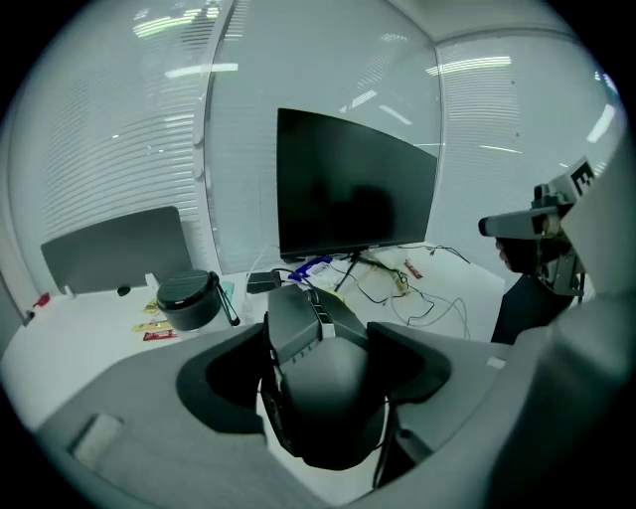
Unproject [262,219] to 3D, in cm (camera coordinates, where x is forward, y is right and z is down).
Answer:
(49.3, -18.9, -11.6)

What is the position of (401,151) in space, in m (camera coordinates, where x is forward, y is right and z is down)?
(0.393, 0.272, -0.328)

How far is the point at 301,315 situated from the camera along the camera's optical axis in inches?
3.39

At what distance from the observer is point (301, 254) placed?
409 mm

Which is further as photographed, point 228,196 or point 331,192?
point 228,196

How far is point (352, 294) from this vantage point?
1.417 feet

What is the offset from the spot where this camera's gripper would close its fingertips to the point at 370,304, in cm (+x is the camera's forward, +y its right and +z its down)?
(28.7, 13.9, 9.3)

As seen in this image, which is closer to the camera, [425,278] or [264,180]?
[264,180]

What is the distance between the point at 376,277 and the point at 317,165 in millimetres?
412

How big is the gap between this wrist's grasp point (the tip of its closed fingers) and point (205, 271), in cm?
14.8

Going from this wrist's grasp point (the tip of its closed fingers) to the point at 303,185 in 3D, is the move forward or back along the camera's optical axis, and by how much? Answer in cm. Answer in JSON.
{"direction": "forward", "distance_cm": 23.1}

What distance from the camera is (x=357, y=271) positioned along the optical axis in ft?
1.781

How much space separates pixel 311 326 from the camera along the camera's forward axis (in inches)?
3.02

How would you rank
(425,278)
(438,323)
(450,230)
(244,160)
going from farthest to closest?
(450,230), (425,278), (244,160), (438,323)

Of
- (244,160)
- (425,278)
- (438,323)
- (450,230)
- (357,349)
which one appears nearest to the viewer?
(357,349)

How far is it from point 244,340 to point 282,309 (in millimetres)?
35

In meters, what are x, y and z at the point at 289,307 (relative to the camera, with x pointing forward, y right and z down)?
(0.094, -0.018, 0.036)

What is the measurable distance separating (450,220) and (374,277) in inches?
31.34

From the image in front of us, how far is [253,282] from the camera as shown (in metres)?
0.351

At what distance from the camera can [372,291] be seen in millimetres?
447

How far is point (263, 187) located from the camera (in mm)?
452

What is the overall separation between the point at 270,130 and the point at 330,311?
0.534m

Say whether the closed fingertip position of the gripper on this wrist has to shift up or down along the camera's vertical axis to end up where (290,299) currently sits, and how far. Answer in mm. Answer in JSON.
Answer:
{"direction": "up", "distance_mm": 21}

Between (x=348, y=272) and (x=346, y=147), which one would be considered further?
(x=348, y=272)

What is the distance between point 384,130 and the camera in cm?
53.0

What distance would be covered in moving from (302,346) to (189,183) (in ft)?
1.693

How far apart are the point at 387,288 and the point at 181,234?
0.664m
